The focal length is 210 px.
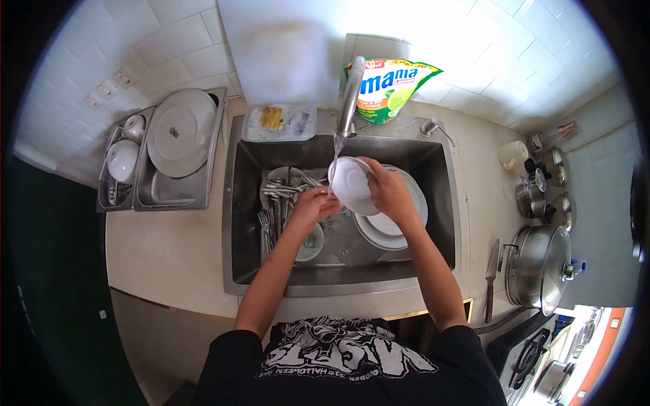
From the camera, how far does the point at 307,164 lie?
0.666m

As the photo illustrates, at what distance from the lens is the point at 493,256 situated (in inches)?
18.38

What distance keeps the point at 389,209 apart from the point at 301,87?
33.8 centimetres

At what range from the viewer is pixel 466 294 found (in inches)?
17.80

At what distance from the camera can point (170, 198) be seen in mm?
440

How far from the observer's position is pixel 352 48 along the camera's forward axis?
0.350 m

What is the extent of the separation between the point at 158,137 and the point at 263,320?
504mm

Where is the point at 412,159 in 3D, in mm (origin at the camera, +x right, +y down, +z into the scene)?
(294, -169, 671)

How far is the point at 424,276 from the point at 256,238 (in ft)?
1.695

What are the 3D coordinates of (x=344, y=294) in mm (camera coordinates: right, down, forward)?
(39, 209, 474)

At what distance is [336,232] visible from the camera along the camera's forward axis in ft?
2.173

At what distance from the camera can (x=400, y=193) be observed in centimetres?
32.0

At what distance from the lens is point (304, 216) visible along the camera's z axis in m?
0.426

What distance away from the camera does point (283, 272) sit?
386 millimetres

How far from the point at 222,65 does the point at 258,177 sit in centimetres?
38.8

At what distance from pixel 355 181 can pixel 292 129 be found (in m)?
0.192

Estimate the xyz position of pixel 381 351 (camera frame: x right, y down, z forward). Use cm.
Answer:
(7.4, 19.8, 23.1)

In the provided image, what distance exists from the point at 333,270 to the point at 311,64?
578 millimetres
